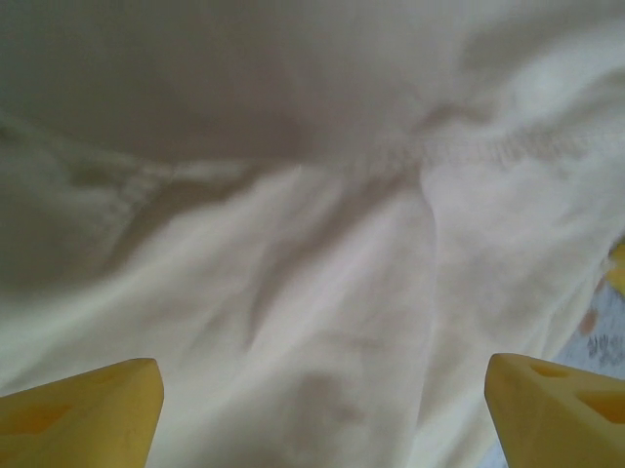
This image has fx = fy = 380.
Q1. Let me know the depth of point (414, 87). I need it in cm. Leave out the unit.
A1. 18.3

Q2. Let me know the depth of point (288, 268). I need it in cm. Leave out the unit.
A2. 17.0

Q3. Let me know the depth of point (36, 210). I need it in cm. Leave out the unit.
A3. 11.8

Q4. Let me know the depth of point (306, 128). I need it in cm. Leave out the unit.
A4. 15.9

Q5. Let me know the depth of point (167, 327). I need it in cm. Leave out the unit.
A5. 14.8

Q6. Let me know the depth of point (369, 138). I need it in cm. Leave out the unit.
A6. 17.6

